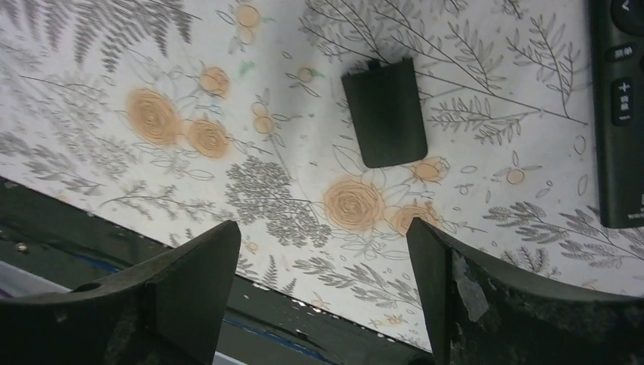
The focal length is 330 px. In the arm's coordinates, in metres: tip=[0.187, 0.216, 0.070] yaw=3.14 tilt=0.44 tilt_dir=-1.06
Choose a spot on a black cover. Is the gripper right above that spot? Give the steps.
Black cover: at (383, 110)
Spot straight below the gripper: (348, 166)
Error right in the picture ~ 0.019 m
Error up in the picture ~ 0.039 m
Picture right, in the arm's axes = (cos(yaw), sin(yaw)) = (cos(3.14), sin(3.14)) = (-1.000, 0.002)
Picture up, in the arm's axes = (-sin(yaw), cos(yaw)) = (-0.002, -1.000)
Move = error right * picture right + error up * picture up = 0.019 * (-1.000, 0.002) + 0.039 * (-0.002, -1.000) = (-0.019, -0.039) m
Goal = tip + move = (0.187, 0.216) + (-0.019, -0.039) = (0.168, 0.177) m
Length of the move = sqrt((-0.019)**2 + (-0.039)**2) = 0.043 m
Lined up (within 0.02 m)? 0.043 >= 0.02, so no
